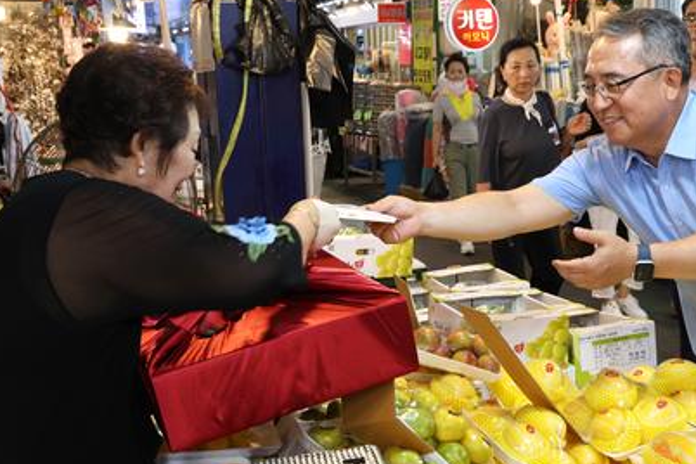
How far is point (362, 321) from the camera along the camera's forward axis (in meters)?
1.89

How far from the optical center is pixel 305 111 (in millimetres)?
4596

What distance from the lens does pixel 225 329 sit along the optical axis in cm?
193

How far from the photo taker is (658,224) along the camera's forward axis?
2633 millimetres

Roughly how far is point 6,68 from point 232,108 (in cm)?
612

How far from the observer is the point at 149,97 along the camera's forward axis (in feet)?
6.12

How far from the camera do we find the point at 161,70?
6.24 ft

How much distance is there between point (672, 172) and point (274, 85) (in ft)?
7.79

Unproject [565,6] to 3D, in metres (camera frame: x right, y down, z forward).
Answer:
(2.64, -2.75, 11.76)

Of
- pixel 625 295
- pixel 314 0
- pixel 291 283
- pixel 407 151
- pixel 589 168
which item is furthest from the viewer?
pixel 407 151

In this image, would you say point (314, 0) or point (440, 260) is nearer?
point (314, 0)

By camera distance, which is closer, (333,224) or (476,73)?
(333,224)

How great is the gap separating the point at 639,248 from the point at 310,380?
847 millimetres

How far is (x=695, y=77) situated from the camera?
4589 millimetres

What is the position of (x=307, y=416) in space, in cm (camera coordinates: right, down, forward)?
(-10, 43, 228)

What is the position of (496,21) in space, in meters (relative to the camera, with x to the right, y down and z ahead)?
(1.69, -2.40, 11.10)

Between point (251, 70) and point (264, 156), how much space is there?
421mm

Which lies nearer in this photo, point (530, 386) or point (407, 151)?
point (530, 386)

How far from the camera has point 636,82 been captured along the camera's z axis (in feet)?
7.70

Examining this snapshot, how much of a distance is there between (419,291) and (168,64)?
263 cm

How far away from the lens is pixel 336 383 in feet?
6.16

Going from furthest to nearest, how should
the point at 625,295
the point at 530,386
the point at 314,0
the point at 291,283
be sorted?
1. the point at 625,295
2. the point at 314,0
3. the point at 530,386
4. the point at 291,283

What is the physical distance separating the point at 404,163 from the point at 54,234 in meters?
11.1
